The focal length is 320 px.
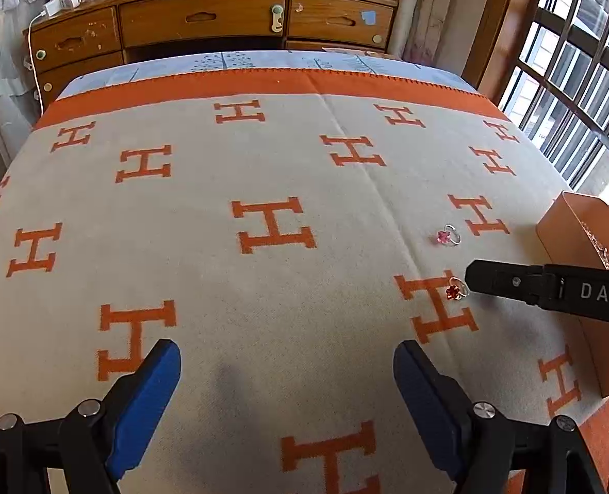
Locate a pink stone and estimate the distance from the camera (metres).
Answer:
(445,236), 0.210 metres

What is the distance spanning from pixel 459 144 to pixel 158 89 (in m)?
0.340

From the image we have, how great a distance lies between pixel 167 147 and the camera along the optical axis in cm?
23.7

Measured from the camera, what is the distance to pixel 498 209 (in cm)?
24.7

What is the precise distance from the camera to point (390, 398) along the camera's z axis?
142 mm

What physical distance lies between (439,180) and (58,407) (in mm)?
316

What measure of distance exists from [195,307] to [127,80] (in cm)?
34.6

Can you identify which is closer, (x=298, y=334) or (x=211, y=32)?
(x=298, y=334)

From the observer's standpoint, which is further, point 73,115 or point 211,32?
point 211,32

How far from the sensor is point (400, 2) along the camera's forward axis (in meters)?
0.731

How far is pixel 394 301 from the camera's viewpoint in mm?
176

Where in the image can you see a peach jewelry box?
(569, 226)

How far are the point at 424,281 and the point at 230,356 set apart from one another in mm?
123

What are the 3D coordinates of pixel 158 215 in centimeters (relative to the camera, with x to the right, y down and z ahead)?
(-9.6, -2.2, 19.3)

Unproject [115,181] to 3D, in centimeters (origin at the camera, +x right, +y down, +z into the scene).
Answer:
(-14.3, -5.2, 20.8)

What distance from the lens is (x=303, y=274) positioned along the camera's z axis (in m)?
0.180

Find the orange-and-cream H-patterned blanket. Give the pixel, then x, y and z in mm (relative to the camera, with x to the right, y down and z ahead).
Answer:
(234,272), at (-39, 14, 175)

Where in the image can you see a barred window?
(595, 66)

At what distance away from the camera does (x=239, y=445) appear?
0.120 meters

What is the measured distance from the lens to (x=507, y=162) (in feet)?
1.007

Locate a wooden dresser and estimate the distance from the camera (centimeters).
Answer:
(203,22), 71.3 centimeters

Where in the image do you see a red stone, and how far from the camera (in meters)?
(456, 290), 0.185 meters
